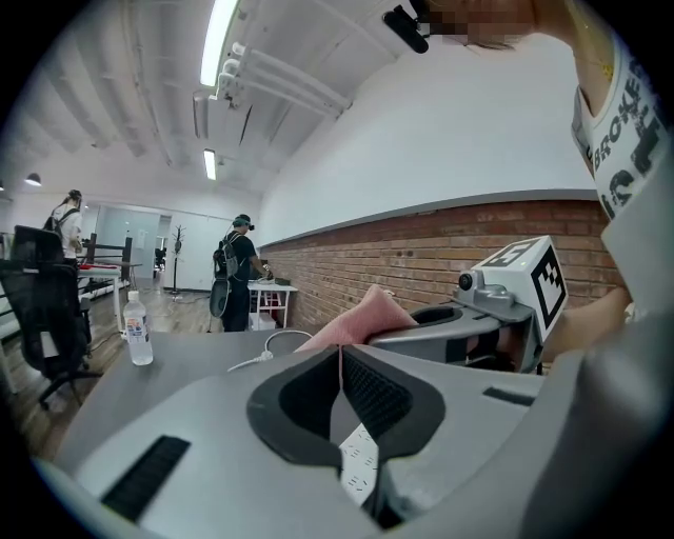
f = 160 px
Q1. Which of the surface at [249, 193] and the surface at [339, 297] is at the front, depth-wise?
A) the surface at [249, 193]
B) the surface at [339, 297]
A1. B

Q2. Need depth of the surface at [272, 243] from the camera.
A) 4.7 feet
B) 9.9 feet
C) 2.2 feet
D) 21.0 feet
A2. B

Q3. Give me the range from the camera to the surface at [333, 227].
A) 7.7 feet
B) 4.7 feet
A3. B

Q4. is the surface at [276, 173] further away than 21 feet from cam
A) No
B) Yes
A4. A

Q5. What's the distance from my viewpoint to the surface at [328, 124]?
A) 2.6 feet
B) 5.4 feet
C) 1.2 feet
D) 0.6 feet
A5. B

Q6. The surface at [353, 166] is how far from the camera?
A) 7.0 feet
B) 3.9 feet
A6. B

